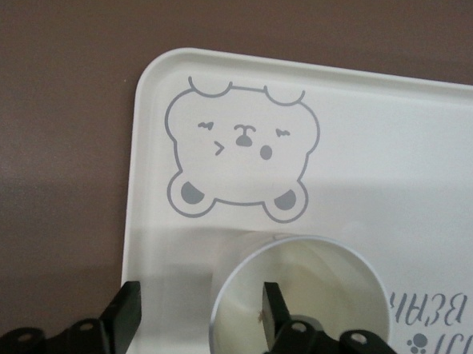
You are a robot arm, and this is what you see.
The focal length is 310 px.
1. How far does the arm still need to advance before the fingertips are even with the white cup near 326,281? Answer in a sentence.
The approach-axis offset between the TCP and the white cup near 326,281 is 22 millimetres.
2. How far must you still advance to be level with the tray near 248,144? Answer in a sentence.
Counting only the direction the gripper points, the tray near 248,144 is ahead of the jaw tips by 49 millimetres.
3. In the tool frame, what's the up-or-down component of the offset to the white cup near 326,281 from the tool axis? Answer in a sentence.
Measured in the wrist cam image, the white cup near 326,281's vertical distance from the end effector's aim line is 5 millimetres up.
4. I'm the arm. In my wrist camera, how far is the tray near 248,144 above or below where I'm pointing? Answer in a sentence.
Measured in the wrist cam image, the tray near 248,144's vertical distance from the end effector's aim line is 88 millimetres up.
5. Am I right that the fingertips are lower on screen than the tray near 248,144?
Yes.
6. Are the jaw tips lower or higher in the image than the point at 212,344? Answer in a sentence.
The jaw tips are higher in the image.
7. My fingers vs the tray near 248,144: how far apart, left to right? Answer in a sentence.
Seen from the wrist camera, the tray near 248,144 is offset from the fingertips by 29 millimetres to the right.
